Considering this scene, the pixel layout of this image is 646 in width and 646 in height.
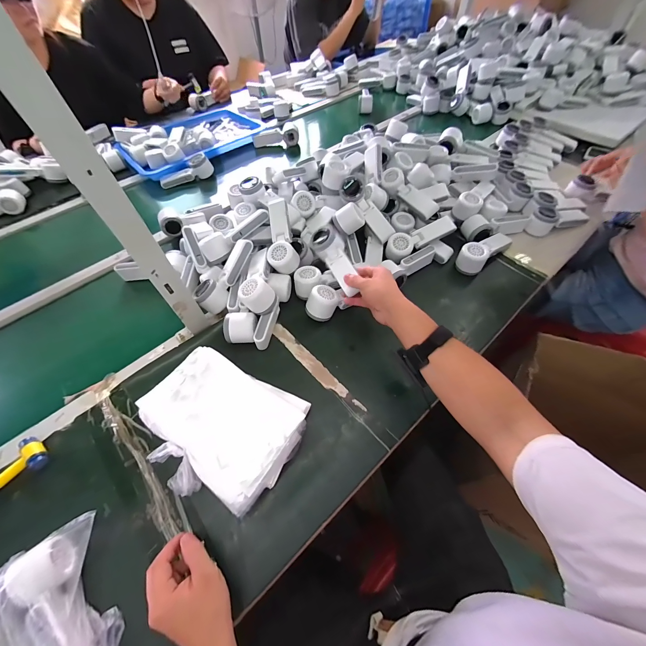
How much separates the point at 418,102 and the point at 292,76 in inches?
24.58

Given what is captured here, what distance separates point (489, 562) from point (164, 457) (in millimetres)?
576

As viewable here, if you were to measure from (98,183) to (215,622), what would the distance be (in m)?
0.519

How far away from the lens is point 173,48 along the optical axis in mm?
1333

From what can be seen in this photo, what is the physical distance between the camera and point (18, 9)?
34.36 inches

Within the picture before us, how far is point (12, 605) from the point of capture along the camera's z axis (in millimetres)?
335

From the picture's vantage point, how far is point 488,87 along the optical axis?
107.5 cm

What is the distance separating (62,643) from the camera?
0.327 meters

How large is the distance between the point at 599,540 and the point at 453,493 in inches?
16.21

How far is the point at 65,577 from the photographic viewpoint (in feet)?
1.200

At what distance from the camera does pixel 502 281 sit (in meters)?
0.710

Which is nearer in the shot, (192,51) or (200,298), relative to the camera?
(200,298)

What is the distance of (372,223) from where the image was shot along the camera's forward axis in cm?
67.4

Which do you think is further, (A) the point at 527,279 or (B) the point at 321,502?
(A) the point at 527,279

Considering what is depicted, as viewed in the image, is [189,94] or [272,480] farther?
[189,94]

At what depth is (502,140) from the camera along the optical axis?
3.031ft

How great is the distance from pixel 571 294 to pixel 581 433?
49.6 centimetres

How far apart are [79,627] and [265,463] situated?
269mm

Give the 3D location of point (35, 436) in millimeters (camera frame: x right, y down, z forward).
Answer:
(-488, 192, 495)

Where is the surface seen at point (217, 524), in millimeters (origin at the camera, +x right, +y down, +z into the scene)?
(-151, 289, 418)

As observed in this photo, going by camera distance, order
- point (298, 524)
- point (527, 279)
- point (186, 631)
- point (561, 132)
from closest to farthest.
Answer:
point (186, 631), point (298, 524), point (527, 279), point (561, 132)

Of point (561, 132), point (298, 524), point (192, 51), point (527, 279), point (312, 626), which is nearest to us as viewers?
point (298, 524)

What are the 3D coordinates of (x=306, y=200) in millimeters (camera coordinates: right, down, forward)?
(-38, -288, 684)
